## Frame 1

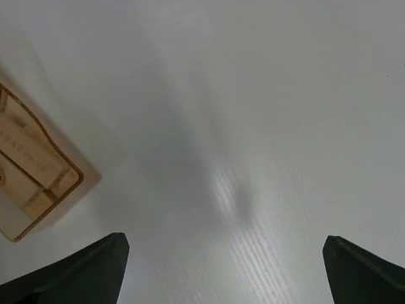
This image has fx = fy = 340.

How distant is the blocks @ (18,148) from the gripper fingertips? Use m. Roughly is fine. About 0.25 meters
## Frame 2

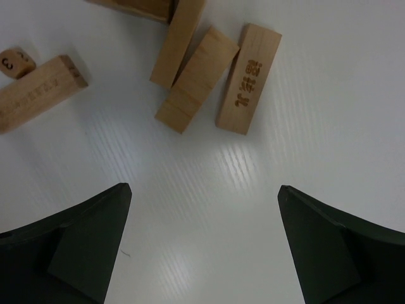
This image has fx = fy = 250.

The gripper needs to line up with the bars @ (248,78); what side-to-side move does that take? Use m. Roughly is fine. 0.03 meters right
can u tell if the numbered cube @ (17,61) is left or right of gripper Left
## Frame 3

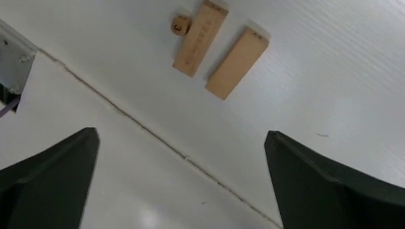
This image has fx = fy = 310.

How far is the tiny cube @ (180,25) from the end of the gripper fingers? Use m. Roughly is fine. About 0.16 meters
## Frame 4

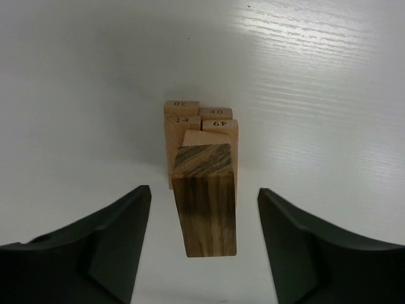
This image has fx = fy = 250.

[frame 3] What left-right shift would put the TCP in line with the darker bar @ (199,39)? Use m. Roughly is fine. 0.02 meters right
